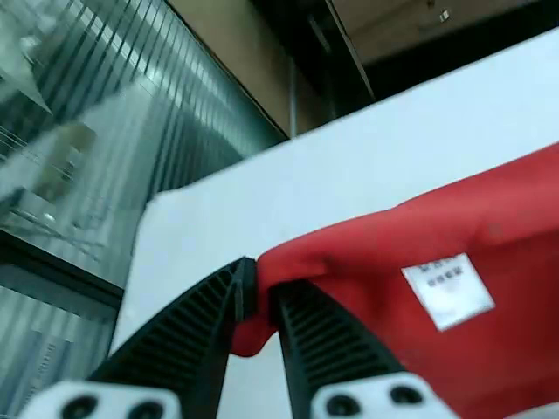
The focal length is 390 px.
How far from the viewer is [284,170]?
0.602 metres

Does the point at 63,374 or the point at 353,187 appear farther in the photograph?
the point at 63,374

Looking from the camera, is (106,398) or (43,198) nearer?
(106,398)

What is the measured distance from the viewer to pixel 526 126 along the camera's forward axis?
417 mm

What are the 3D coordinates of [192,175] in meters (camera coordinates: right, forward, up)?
(-0.240, 1.088, 0.098)

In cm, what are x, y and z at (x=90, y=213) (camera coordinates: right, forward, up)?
(-37.9, 79.3, -0.4)

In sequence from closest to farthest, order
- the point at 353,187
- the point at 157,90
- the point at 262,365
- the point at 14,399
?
the point at 262,365, the point at 353,187, the point at 14,399, the point at 157,90

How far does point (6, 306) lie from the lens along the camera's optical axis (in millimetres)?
623

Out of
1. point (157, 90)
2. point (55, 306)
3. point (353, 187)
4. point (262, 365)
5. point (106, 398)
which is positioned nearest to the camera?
point (106, 398)

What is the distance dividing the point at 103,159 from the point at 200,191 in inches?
11.92

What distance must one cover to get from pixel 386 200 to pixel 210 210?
310 mm

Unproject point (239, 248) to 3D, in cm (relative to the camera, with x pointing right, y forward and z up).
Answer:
(-5.8, 57.0, -5.4)

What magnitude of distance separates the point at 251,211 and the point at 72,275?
35.5 centimetres

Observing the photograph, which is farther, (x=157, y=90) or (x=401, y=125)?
(x=157, y=90)

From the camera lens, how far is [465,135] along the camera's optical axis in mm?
454

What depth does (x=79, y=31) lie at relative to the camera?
93.7cm

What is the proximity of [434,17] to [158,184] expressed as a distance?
1.090 metres

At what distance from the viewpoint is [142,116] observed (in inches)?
39.90

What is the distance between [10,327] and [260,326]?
0.656 meters

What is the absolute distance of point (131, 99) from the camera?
1001 millimetres

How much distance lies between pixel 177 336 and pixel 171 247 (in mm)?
599

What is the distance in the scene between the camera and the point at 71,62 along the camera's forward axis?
0.889 m

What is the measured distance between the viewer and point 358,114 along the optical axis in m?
0.571
